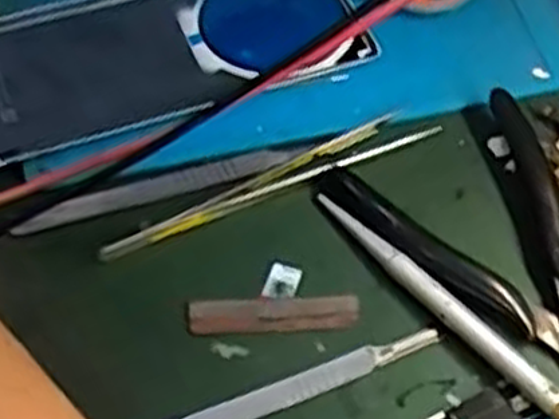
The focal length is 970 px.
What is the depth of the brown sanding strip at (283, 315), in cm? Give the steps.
Opposite edges: (187, 319), (360, 312)
Actual size: about 5.8 cm
Size in pixels = sqrt((360 - 187)^2 + (319 - 312)^2) = 173 px
Distance = focal length * actual size / size in pixels = 970 * 5.8 / 173 = 32.5 cm
